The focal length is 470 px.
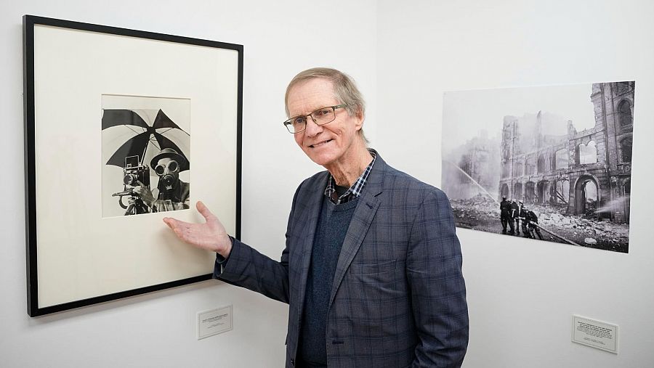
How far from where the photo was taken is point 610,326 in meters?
1.47

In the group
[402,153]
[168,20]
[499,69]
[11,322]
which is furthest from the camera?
[402,153]

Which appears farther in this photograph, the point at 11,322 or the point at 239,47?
the point at 239,47

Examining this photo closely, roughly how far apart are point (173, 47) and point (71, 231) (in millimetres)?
569

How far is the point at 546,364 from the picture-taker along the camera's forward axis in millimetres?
1595

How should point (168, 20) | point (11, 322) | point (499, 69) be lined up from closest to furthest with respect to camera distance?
point (11, 322) < point (168, 20) < point (499, 69)

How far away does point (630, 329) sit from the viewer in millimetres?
1433

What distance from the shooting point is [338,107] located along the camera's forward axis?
128cm

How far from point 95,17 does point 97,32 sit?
60 mm

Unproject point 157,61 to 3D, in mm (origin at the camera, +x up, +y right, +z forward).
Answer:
(340, -469, 1312)

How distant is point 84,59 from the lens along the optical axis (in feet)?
3.87

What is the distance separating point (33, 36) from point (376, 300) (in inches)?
40.8

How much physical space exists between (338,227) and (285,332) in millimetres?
663

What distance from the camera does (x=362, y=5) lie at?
200cm

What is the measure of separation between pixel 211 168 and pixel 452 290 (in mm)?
789

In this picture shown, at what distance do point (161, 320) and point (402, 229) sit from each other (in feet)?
2.54

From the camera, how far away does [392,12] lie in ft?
6.56

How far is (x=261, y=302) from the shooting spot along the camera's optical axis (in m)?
1.69

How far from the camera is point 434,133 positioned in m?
1.89

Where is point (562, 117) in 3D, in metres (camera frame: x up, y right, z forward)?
(0.21, 0.76, 1.54)

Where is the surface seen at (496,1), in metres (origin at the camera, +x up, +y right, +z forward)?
(0.64, 0.60, 1.68)

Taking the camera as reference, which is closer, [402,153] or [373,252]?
[373,252]

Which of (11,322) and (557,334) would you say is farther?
(557,334)
